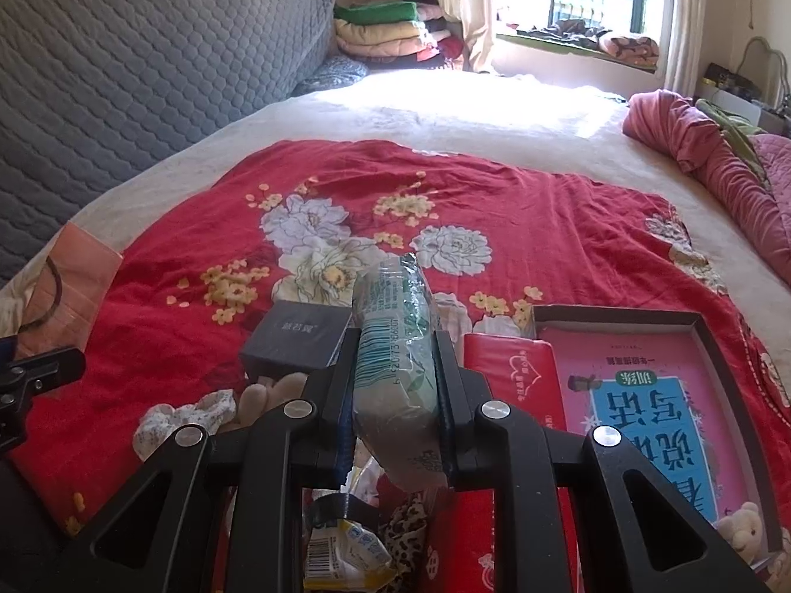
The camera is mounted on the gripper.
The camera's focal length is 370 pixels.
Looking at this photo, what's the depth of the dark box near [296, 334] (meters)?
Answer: ~0.267 meters
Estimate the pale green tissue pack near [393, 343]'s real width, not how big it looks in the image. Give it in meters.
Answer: ~0.022 meters
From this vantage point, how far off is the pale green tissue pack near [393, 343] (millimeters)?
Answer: ~101 millimeters
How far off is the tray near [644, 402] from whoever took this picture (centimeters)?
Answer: ~26.1 centimeters
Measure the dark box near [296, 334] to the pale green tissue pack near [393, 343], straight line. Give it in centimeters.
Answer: ~18.8 centimeters
